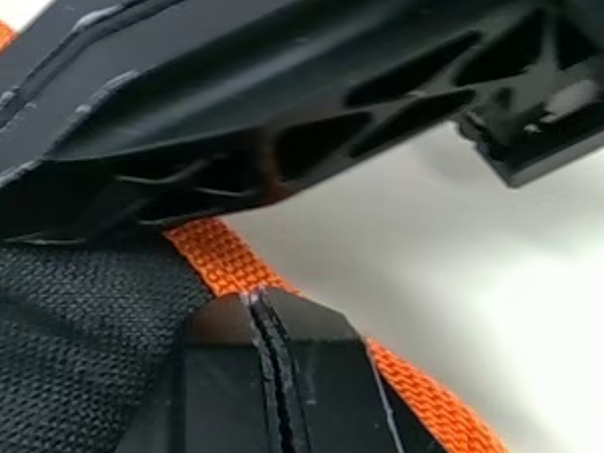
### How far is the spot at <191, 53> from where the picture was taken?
81 mm

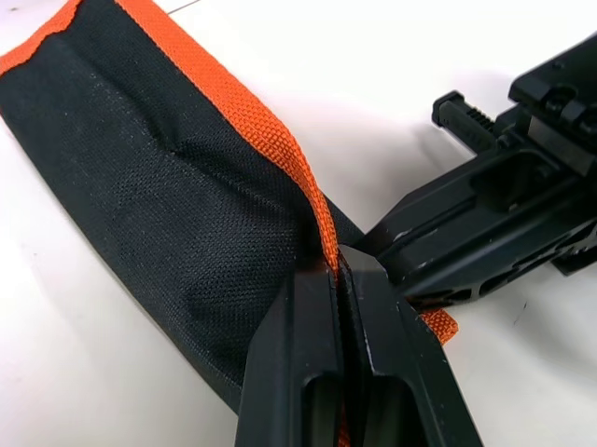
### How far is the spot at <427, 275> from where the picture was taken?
92 mm

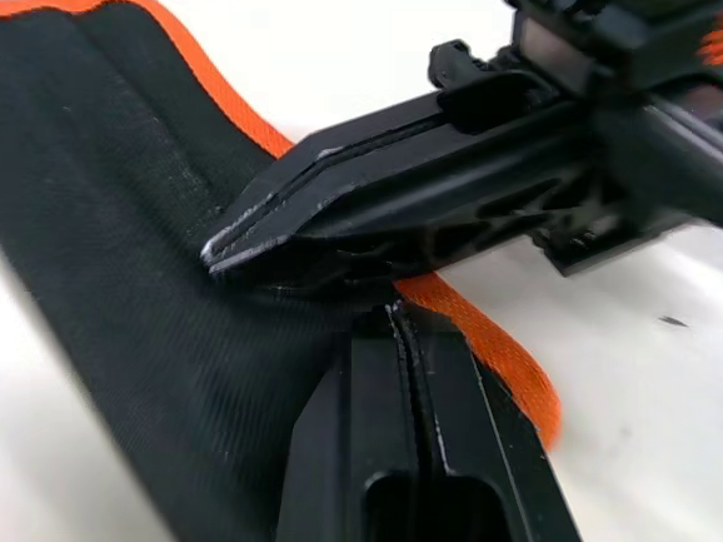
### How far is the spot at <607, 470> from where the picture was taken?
100 mm

